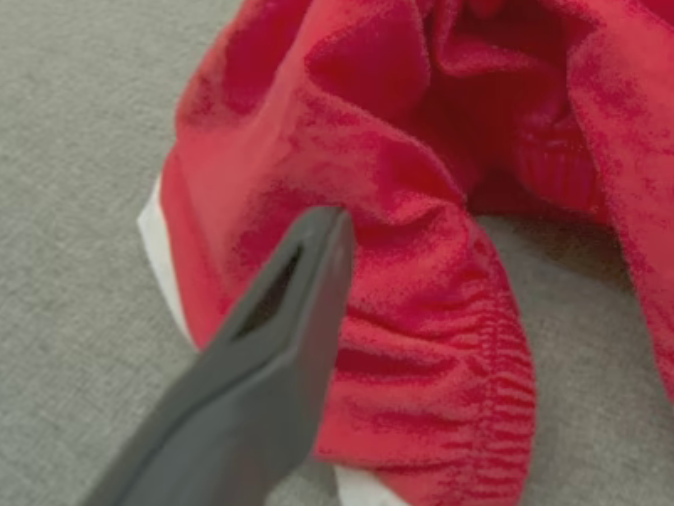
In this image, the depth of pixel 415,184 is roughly 0.15 meters.
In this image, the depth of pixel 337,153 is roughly 0.14 meters.
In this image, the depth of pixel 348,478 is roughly 0.16 meters.
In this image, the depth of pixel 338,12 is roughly 0.14 meters.
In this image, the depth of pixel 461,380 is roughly 0.14 meters.
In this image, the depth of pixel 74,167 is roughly 0.28 meters.
